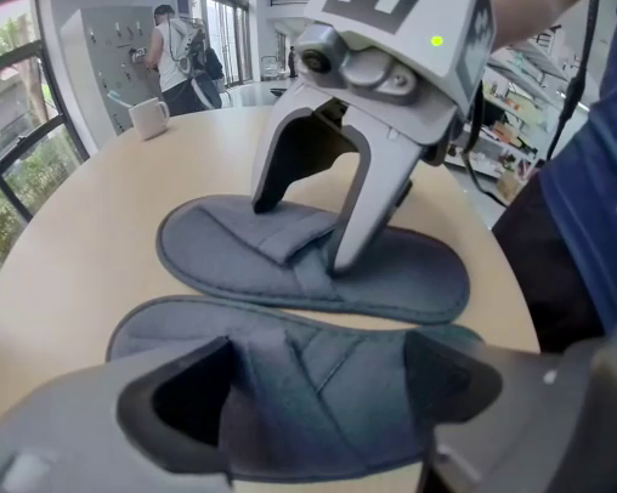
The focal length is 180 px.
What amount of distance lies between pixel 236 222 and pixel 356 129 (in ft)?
0.353

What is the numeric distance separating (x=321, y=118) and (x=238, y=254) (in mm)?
111

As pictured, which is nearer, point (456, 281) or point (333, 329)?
point (333, 329)

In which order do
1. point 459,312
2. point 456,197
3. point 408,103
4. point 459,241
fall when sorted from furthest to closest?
1. point 456,197
2. point 459,241
3. point 459,312
4. point 408,103

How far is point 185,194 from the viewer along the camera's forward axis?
17.0 centimetres

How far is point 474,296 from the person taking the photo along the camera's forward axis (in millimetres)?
105

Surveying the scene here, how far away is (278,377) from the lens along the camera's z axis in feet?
0.224

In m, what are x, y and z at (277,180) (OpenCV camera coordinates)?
(-0.025, -0.053, 0.140)

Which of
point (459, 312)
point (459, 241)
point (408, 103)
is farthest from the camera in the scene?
point (459, 241)

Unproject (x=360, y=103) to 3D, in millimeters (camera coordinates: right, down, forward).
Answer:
(28, -79, 83)

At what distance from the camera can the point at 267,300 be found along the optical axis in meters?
0.103

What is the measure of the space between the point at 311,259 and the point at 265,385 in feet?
0.260

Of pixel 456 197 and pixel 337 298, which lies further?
pixel 456 197

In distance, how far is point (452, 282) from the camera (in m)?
0.112

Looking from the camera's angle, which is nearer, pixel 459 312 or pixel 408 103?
pixel 408 103

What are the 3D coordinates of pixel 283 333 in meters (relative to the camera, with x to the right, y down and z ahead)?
(-0.012, 0.043, 0.084)

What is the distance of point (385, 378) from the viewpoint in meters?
0.069

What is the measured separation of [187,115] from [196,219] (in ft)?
1.764

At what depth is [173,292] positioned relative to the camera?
10.2 cm

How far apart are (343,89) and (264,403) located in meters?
0.165

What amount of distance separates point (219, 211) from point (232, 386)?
0.129 metres

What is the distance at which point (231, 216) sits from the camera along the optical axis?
14.2cm

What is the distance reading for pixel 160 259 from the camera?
117 mm
